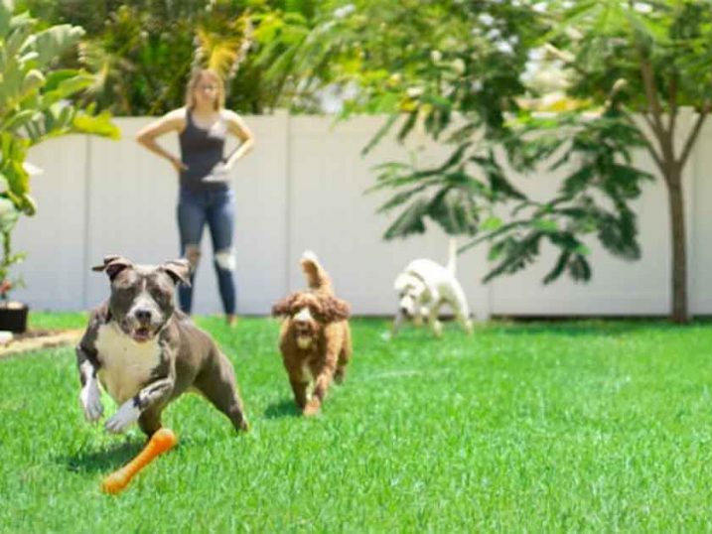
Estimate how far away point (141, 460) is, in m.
7.590
